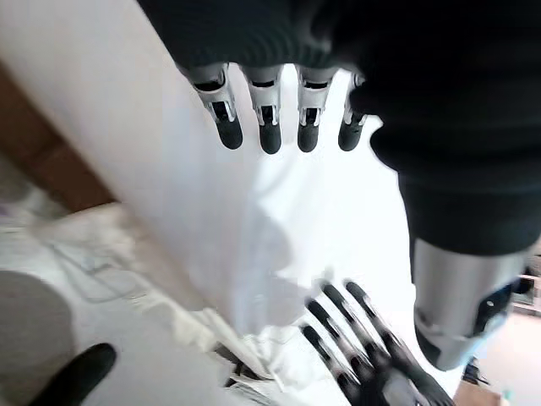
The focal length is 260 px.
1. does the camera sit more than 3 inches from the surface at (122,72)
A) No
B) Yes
B) Yes
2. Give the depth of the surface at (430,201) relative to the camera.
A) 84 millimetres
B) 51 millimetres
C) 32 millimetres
A) 84 millimetres
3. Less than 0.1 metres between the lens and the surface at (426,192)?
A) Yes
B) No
A) Yes
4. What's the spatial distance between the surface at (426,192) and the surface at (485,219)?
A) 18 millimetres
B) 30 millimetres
A) 18 millimetres
